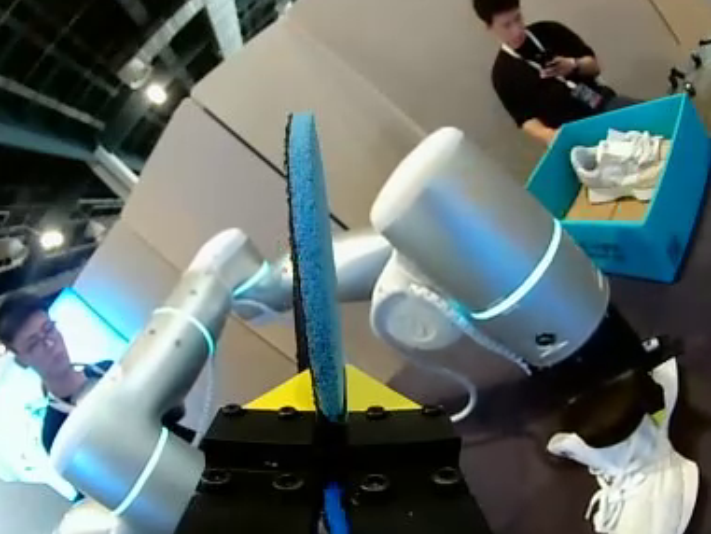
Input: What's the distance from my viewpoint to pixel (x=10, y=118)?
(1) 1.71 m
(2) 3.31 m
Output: 2
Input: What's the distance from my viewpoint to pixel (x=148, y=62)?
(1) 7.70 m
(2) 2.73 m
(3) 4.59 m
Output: 3
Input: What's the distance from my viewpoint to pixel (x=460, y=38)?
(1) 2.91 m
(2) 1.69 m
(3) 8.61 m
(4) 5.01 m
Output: 2
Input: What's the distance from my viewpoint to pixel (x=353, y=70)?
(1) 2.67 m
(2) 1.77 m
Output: 2
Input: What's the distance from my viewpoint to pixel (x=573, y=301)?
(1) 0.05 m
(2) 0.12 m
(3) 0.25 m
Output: 3
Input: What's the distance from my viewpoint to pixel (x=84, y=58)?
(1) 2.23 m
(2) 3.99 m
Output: 2
